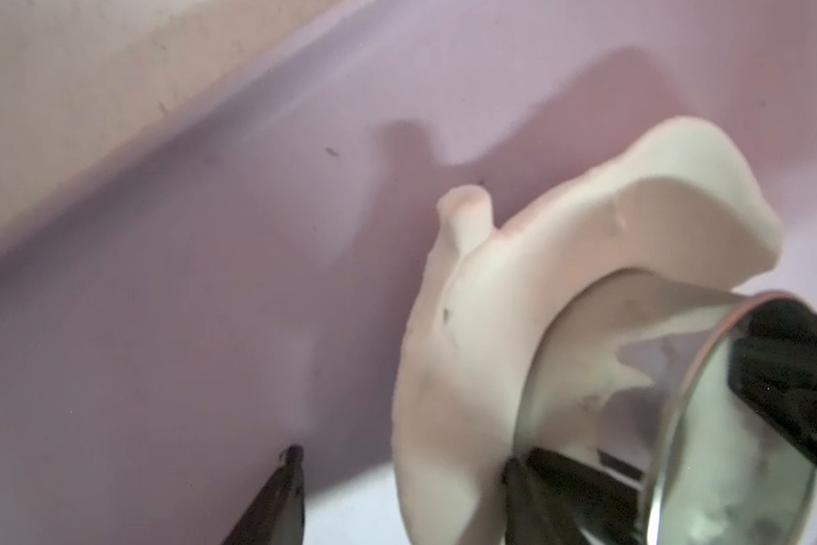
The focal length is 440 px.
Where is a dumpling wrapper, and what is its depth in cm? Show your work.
Position in the image: (466, 355)
Opposite edges: (396, 475), (704, 120)
Apparent size = sqrt((704 - 396)^2 + (475 - 120)^2) = 470 px
Physical size ≈ 9.5 cm
Depth = focal length * physical size / apparent size = 440 * 9.5 / 470 = 8.9 cm
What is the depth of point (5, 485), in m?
0.079
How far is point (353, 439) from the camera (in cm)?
10.3
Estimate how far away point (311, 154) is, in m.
0.088
